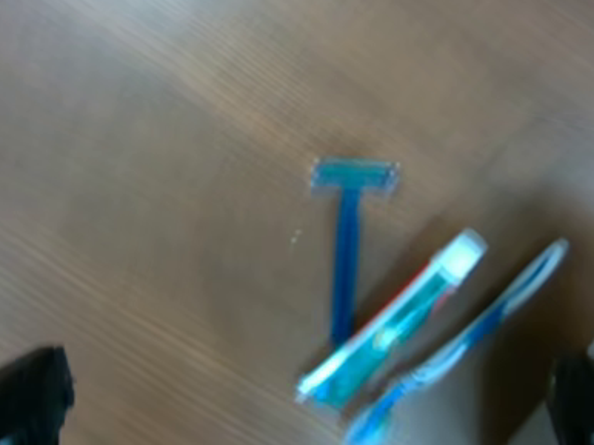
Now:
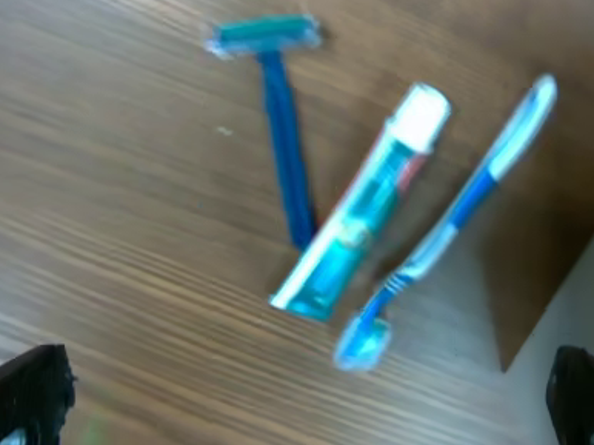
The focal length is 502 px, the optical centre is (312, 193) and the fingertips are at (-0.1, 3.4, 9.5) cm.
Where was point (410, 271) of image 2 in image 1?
[423, 374]
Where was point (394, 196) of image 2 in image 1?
[425, 314]
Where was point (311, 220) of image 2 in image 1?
[351, 324]
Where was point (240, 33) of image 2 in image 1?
[334, 172]
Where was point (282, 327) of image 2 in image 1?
[299, 409]
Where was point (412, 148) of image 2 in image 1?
[447, 279]
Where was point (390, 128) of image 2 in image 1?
[434, 262]
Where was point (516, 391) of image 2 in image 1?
out of view
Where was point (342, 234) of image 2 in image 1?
[375, 338]
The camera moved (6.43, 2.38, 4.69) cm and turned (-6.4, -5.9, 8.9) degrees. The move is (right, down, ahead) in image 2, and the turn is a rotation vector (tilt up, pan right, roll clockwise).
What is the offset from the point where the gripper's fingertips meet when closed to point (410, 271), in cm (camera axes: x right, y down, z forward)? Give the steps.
Match in image 1: (423, 374)
Lens distortion: small
Without the rotation = (423, 374) rotated by (6.4, 5.9, -8.9) degrees = (497, 294)
Disparity in x = 497 - 410 = 87 px
Pixels from centre = 497 - 312 = 185 px
Depth = (focal length * move right - pixels from centre * move ahead) / disparity = (502 * 6.43 - 185 * 4.69) / 87 = (3227.86 - 867.65) / 87 = 2360.21 / 87 = 27.1 cm
Right of the camera = (x - centre x) * depth / focal length = (410 - 312) * 27.1 / 502 = 5.3 cm
Down from the camera = (y - centre y) * depth / focal length = (271 - 193) * 27.1 / 502 = 4.2 cm
From the fingertips = (right, down, depth) - fingertips = (5.3, 4.2, 27.1) - (-0.1, 3.4, 9.5) = (5.4, 0.8, 17.6) cm
Would closing now pinch that exact spot? no
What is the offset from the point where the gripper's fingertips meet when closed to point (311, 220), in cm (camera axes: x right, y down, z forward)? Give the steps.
Match in image 1: (351, 324)
Lens distortion: small
Without the rotation = (351, 324) rotated by (6.4, 5.9, -8.9) degrees = (418, 256)
Disparity in x = 418 - 311 = 107 px
Pixels from centre = 418 - 312 = 106 px
Depth = (focal length * move right - pixels from centre * move ahead) / disparity = (502 * 6.43 - 106 * 4.69) / 107 = (3227.86 - 497.14) / 107 = 2730.72 / 107 = 25.5 cm
Right of the camera = (x - centre x) * depth / focal length = (311 - 312) * 25.5 / 502 = -0.1 cm
Down from the camera = (y - centre y) * depth / focal length = (220 - 193) * 25.5 / 502 = 1.4 cm
From the fingertips = (right, down, depth) - fingertips = (-0.1, 1.4, 25.5) - (-0.1, 3.4, 9.5) = (0.0, -2.0, 16.0) cm
Would closing now pinch that exact spot? no
